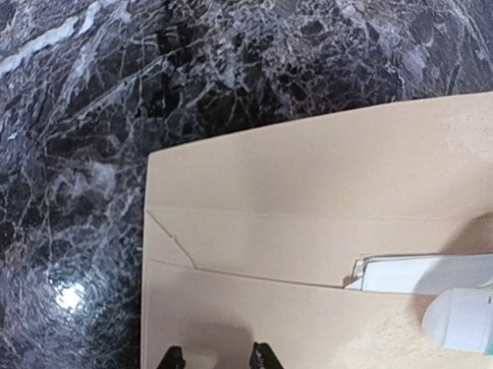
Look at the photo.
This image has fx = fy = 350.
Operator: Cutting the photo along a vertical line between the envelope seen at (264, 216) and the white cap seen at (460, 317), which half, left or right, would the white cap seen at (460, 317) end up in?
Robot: Right.
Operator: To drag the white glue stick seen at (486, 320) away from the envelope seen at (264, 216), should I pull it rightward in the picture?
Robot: Yes.
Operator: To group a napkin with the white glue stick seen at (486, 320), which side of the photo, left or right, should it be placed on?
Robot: Right.
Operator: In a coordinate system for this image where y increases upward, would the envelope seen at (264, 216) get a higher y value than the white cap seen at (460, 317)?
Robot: Yes.
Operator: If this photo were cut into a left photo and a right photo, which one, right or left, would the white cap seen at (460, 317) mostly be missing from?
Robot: Left.
